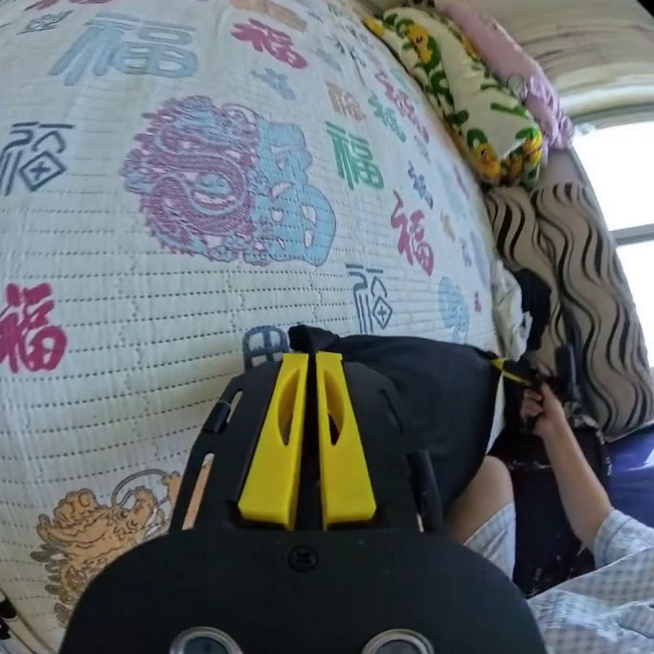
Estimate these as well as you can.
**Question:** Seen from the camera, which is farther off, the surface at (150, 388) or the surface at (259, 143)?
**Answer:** the surface at (259, 143)

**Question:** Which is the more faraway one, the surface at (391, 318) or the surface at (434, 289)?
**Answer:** the surface at (434, 289)

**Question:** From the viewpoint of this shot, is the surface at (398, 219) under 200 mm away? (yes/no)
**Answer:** no

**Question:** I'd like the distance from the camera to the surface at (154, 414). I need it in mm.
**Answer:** 153 mm

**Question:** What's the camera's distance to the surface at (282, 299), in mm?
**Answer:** 239 mm

